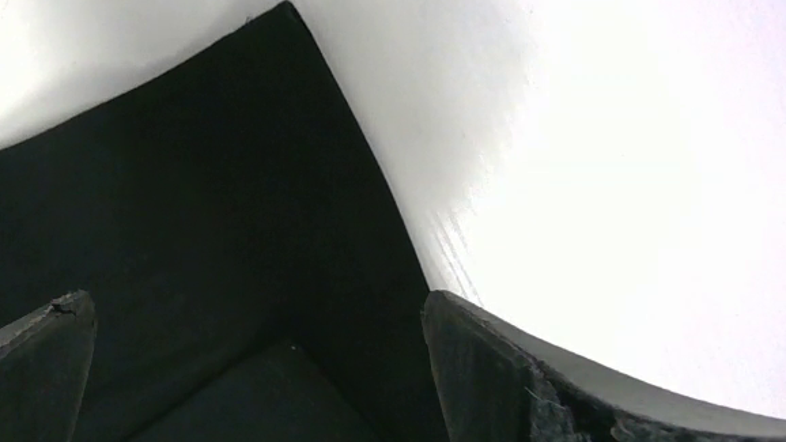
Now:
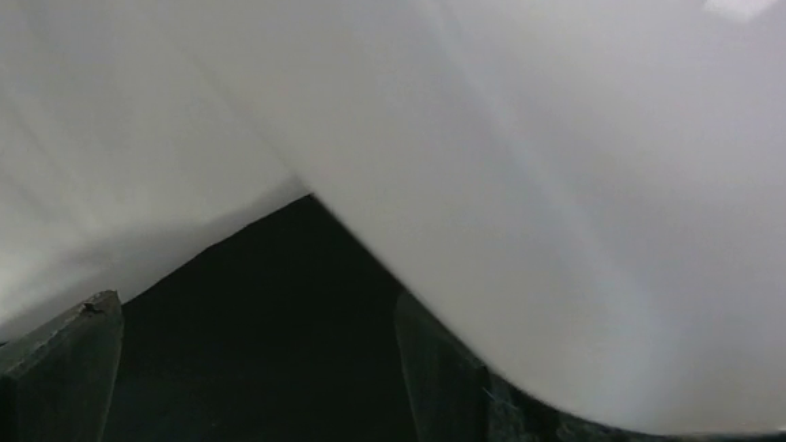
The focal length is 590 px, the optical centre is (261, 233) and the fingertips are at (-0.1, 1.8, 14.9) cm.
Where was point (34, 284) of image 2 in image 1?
[33, 105]
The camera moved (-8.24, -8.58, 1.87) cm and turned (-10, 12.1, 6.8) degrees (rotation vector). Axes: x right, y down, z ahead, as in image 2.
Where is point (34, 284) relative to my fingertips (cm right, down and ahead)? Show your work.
Match in image 1: (33, 105)
Lens distortion: small
With the camera's turn undone = (33, 105) rotated by (10, -12.1, -6.8) degrees = (-168, 10)
Parallax in y = 10 − 284 = -274 px
Pixels from centre = 10 − 233 = -223 px
Depth = (focal length × move down − pixels from centre × move ahead) / parallax = (590 × (-8.58) − (-223) × 1.87) / (-274) = (-5062.2 − (-417.01)) / (-274) = -4645.19 / (-274) = 17.0 cm
Right of the camera = (x − centre x) × depth / focal length = (34 − 261) × 17.0 / 590 = -6.5 cm
Down from the camera = (y − centre y) × depth / focal length = (284 − 233) × 17.0 / 590 = 1.5 cm
Offset = (right, down, depth) − fingertips = (-6.5, 1.5, 17.0) − (-0.1, 1.8, 14.9) = (-6.4, -0.3, 2.1) cm
If I closed now, would that point be between the fingertips? no
